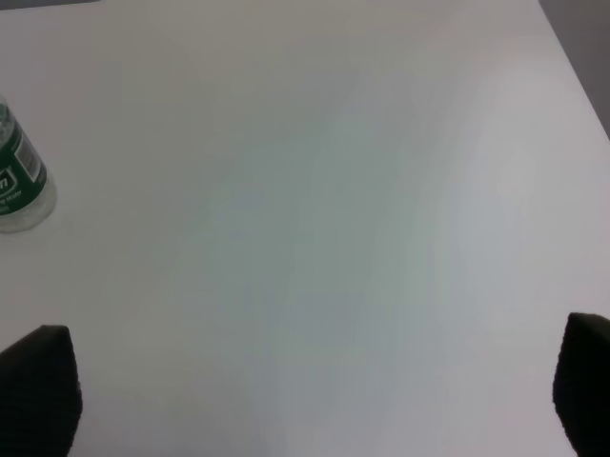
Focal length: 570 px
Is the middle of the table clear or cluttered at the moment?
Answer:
The middle of the table is clear, with nothing on it.
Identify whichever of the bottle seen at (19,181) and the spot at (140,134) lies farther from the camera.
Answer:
spot at (140,134)
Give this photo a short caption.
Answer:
Bottle at the edge of a bare white table
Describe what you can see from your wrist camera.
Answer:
A smooth, pale table fills almost the whole view, with a soft sheen across its surface. A clear bottle with a dark green label is partly in view at the left edge. Your two black gripper fingers show at the lower left and lower right.
